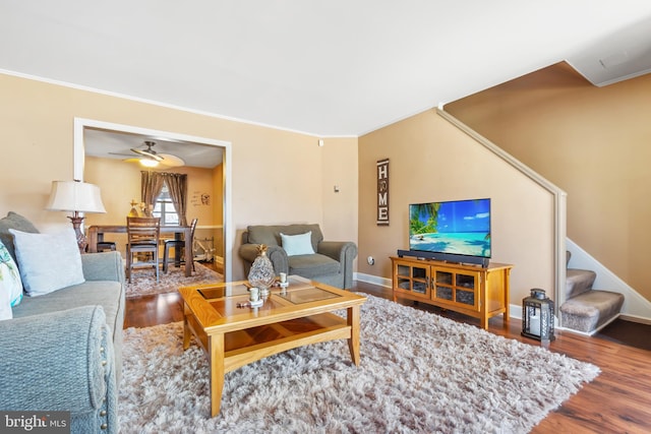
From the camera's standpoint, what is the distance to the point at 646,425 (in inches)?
52.9

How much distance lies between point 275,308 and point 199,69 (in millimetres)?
2400

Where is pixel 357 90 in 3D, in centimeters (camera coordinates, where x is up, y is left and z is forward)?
(139, -35, 324)

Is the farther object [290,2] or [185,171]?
[185,171]

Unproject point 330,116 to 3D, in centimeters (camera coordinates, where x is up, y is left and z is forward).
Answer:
(138, -6, 402)

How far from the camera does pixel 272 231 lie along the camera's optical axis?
4.02 m

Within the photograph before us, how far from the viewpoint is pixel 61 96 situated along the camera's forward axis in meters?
3.07

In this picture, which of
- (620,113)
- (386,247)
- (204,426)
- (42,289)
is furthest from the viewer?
(386,247)

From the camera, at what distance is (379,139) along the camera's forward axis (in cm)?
439

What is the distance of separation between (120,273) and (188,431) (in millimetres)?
1463

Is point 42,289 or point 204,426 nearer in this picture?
point 204,426

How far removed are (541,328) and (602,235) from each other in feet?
5.35

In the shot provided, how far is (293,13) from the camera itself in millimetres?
2029

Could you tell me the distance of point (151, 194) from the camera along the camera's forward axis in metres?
6.64

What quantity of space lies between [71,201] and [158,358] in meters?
1.74

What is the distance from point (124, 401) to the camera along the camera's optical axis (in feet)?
4.74

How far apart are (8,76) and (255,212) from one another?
2832mm

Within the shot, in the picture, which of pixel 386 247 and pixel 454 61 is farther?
pixel 386 247

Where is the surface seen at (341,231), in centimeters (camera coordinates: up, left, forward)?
(-23, -25, 475)

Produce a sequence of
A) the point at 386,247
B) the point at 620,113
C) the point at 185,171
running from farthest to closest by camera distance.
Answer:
the point at 185,171, the point at 386,247, the point at 620,113

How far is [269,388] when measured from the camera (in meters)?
1.56

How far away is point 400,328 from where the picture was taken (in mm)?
2414

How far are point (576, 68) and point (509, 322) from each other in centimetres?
248
